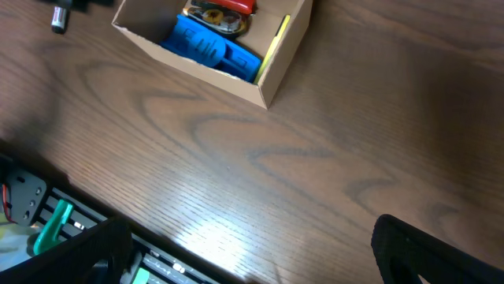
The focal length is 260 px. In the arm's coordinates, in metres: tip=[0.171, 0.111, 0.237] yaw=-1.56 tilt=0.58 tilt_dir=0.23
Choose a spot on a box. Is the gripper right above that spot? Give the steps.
Box: at (144, 20)
Where the gripper would land: (277, 192)
Offset right in the picture ≈ -0.169 m
Offset up in the picture ≈ 0.221 m
Picture right, in the arm's axes = (cos(yaw), sin(yaw)) = (cos(-1.56), sin(-1.56)) = (0.011, -1.000)
Picture up, in the arm's axes = (-sin(yaw), cos(yaw)) = (1.000, 0.011)
Move = offset right × picture right + offset up × picture up = -0.169 × (0.011, -1.000) + 0.221 × (1.000, 0.011) = (0.219, 0.171) m
Goal = tip + move = (0.171, 0.111) + (0.219, 0.171) = (0.390, 0.282) m
Distance to move = √(0.219² + 0.171²) = 0.278 m
Lined up (within 0.02 m)? 0.278 ≥ 0.02, so no
